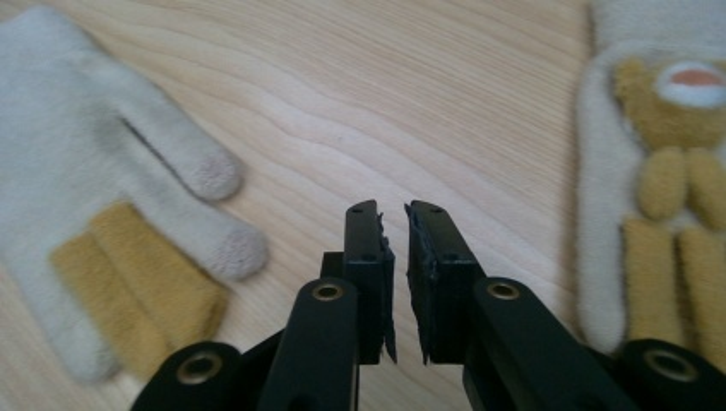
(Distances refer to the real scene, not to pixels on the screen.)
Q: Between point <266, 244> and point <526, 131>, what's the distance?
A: About 128 mm.
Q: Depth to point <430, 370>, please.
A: About 133 mm.
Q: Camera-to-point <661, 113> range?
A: About 145 mm.
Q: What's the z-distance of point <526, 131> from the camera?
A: About 172 mm.
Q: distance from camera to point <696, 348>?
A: About 124 mm.
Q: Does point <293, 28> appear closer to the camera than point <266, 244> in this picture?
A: No.
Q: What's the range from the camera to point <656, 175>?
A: About 142 mm.
